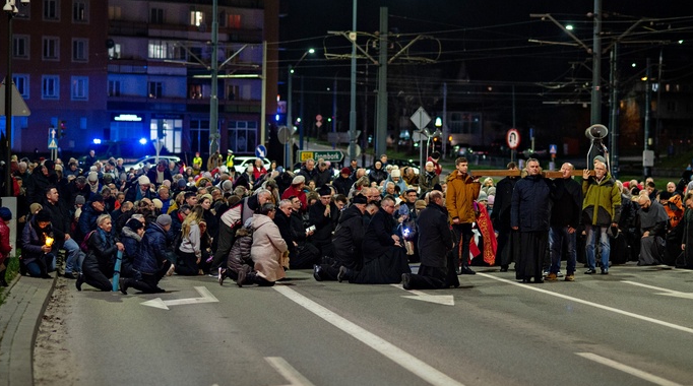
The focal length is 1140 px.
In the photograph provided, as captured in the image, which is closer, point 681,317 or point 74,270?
point 681,317

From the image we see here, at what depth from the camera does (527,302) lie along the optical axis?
15.8m

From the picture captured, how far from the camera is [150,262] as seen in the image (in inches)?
683

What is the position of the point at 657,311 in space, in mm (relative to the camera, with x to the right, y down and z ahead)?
(4061, 1544, 14821)

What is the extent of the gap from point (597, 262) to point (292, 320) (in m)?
10.0

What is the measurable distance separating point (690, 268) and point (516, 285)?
5.14m

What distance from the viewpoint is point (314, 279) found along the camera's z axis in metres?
19.4

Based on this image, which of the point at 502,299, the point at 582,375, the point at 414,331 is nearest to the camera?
the point at 582,375

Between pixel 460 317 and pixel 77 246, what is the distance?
853 centimetres

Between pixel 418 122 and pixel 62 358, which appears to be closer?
pixel 62 358

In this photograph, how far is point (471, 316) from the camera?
14.1 metres

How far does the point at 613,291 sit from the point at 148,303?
6.94m

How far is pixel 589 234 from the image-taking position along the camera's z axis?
1988 centimetres

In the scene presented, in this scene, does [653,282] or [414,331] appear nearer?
[414,331]

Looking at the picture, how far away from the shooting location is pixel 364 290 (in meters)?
17.5

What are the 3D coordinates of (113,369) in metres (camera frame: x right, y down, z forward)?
(-2.13, 1.61, 10.54)

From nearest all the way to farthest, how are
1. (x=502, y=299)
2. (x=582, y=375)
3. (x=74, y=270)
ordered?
(x=582, y=375), (x=502, y=299), (x=74, y=270)

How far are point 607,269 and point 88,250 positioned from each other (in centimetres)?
884

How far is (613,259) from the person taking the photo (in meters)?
22.7

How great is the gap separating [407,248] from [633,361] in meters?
9.81

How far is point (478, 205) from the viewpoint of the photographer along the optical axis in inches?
860

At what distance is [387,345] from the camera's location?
460 inches

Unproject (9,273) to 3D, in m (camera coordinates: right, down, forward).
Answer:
(-5.38, 1.29, 18.43)
